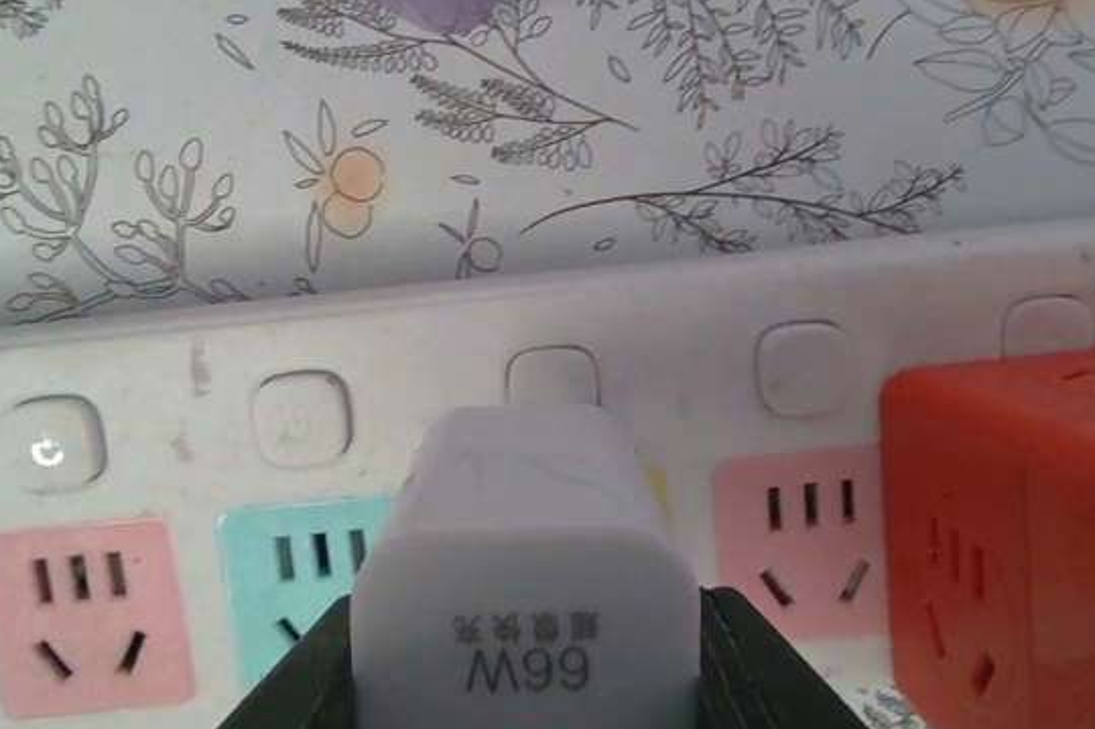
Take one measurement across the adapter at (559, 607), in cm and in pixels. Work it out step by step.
Physical span: about 2.8 cm
Opposite edges: (352, 607), (697, 607)
Apparent span = 697 - 352 = 345 px
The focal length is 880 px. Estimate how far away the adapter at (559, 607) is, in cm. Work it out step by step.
Depth = focal length * physical span / apparent span = 880 * 2.8 / 345 = 7.1 cm
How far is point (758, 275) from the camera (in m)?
0.14
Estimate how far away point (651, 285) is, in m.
0.14
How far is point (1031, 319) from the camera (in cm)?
14.5
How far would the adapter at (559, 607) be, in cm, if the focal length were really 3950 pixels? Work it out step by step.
Depth = focal length * physical span / apparent span = 3950 * 2.8 / 345 = 32.1 cm
